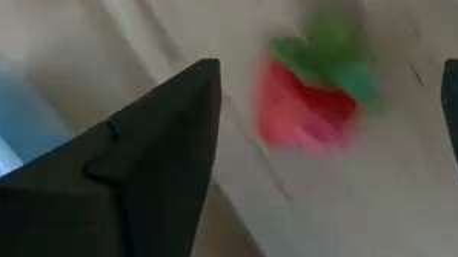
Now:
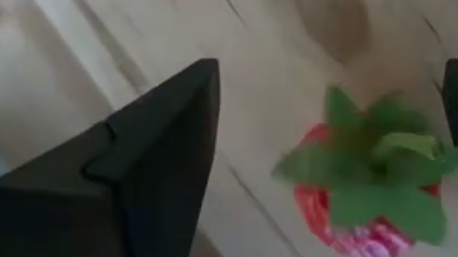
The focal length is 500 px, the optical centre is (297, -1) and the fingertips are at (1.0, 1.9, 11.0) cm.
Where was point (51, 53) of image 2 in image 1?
[101, 24]
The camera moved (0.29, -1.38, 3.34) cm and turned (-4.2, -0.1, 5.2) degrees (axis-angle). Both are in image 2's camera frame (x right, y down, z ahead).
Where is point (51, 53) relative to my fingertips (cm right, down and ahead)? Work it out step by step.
Same point in image 1: (101, 24)
Lens distortion: small
Without the rotation = (101, 24) rotated by (4.2, 0.1, -5.2) degrees = (104, 5)
Disparity in x = 104 − 51 = 53 px
Pixels from centre = 104 − 297 = -193 px
Depth = (focal length × move right − pixels from centre × move ahead) ÷ disparity = (500 × 0.29 − (-193) × 3.34) ÷ 53 = (145 − (-644.62)) ÷ 53 = 789.62 ÷ 53 = 14.9 cm
Right of the camera = (x − centre x) × depth ÷ focal length = (51 − 297) × 14.9 ÷ 500 = -7.3 cm
Down from the camera = (y − centre y) × depth ÷ focal length = (53 − (-1)) × 14.9 ÷ 500 = 1.6 cm
Offset = (right, down, depth) − fingertips = (-7.3, 1.6, 14.9) − (1.0, 1.9, 11.0) = (-8.3, -0.3, 3.9) cm
Between the fingers? no
